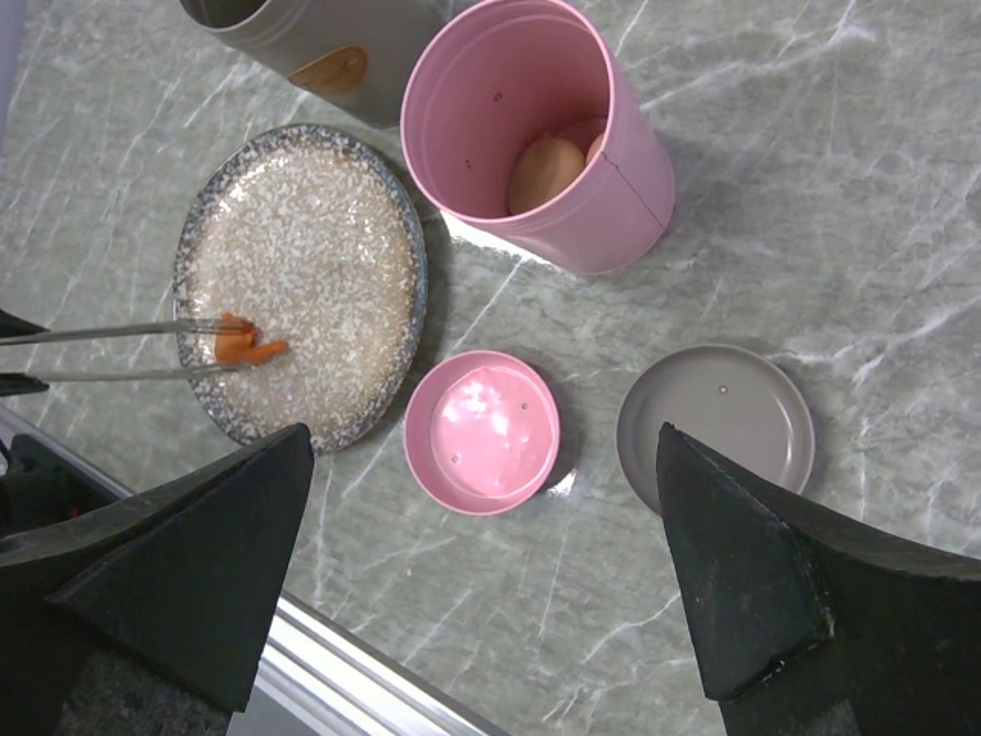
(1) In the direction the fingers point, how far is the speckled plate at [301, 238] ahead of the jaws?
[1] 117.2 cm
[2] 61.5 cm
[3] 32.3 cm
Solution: [3] 32.3 cm
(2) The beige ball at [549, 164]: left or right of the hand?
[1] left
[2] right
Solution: [2] right
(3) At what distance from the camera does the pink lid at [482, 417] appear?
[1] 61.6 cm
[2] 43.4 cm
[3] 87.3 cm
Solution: [2] 43.4 cm
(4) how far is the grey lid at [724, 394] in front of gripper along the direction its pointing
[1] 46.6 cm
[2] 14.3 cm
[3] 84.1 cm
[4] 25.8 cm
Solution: [2] 14.3 cm
